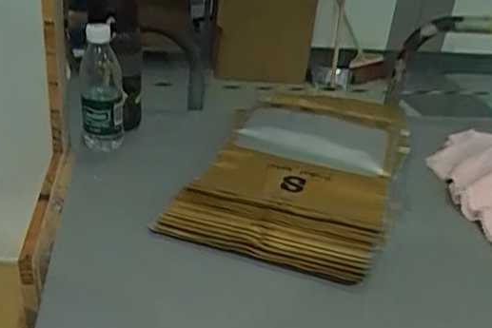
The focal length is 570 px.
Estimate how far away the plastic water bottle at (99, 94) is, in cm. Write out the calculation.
Edge pixels: (102, 23), (102, 150)
Real size ~ 18.1 cm
Size in pixels = 150 - 23 = 127 px
Depth = focal length * real size / size in pixels = 570 * 18.1 / 127 = 81.2 cm
